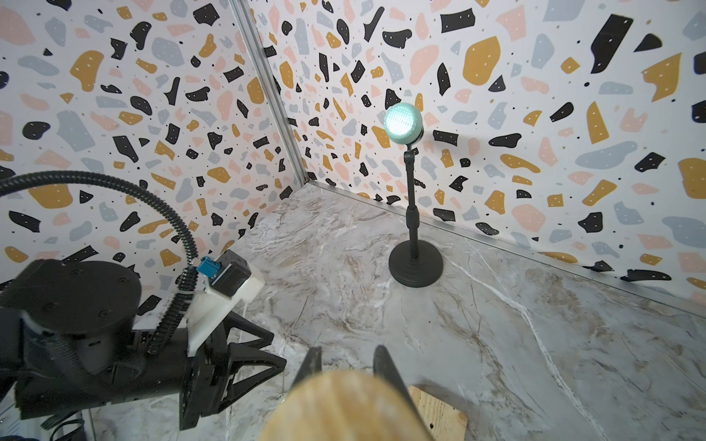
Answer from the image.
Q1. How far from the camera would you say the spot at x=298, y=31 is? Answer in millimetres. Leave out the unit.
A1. 590

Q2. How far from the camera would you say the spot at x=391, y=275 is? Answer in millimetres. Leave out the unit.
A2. 540

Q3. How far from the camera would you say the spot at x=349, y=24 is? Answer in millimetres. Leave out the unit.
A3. 505

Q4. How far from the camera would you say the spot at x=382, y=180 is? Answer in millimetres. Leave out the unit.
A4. 703

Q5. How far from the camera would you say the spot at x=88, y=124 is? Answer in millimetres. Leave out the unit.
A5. 511

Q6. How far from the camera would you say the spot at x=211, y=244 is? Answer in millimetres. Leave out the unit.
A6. 762

